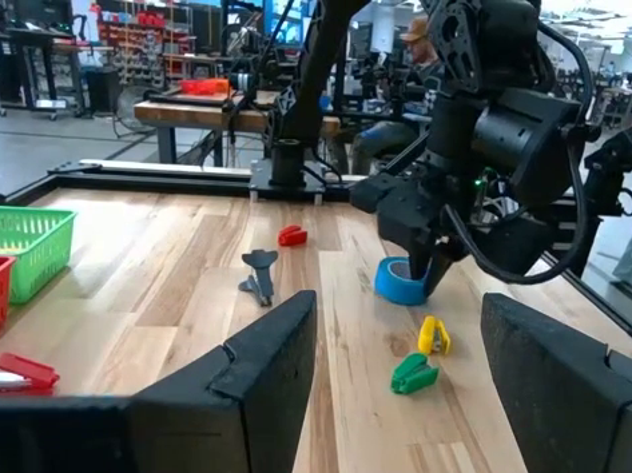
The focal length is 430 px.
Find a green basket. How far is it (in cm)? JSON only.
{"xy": [22, 233], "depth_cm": 45.8}
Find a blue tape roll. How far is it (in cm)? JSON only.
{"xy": [402, 291], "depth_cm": 45.1}
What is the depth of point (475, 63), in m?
0.313
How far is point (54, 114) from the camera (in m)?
4.179
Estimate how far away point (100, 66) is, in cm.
374.1
